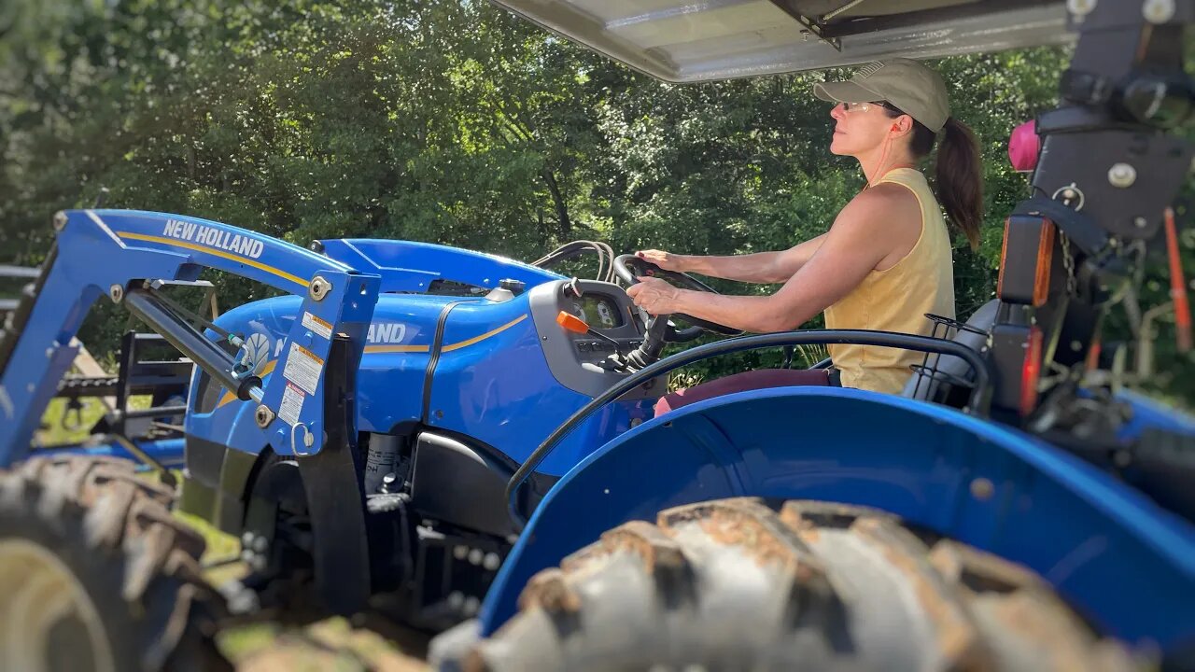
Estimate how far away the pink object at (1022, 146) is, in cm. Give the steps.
Opposite edges: (1028, 120), (1028, 172)
Real span ≈ 9.7 cm
Span in pixels = 172 - 120 = 52 px
Focal length ≈ 830 px
Distance from the camera = focal length · real span / span in pixels = 830 · 9.7 / 52 = 154.8 cm
